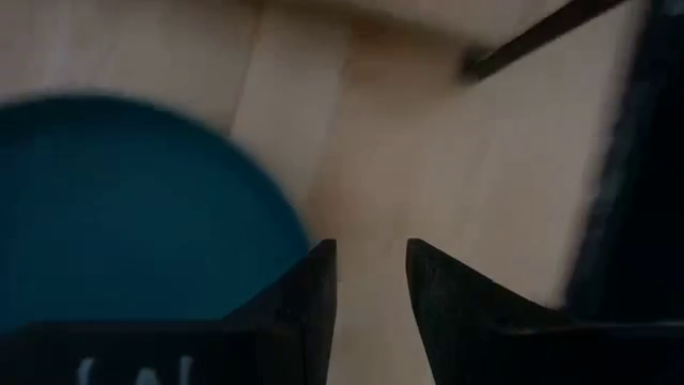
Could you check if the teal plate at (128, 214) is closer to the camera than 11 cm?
no
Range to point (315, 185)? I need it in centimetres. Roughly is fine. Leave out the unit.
18
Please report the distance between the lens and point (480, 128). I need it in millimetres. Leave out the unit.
187
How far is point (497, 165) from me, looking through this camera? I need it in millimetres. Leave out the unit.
189
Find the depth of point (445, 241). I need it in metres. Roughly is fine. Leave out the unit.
0.19
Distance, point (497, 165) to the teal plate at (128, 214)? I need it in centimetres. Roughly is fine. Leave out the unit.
19
